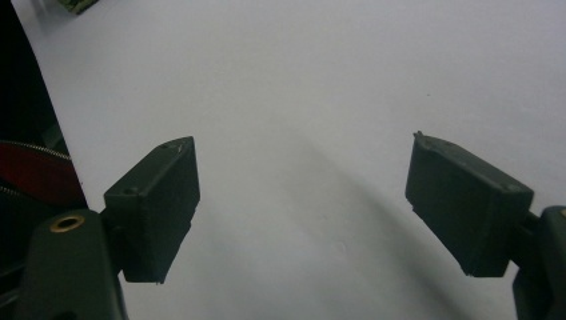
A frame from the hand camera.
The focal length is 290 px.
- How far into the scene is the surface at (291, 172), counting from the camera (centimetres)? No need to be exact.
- 16 centimetres
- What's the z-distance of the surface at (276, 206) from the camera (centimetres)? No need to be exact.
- 15 centimetres
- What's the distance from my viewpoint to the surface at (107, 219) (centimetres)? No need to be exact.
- 7 centimetres
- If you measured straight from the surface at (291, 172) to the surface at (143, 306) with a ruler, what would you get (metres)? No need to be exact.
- 0.10 metres
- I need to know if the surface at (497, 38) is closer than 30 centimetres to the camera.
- yep
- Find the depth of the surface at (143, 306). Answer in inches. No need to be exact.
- 6 inches
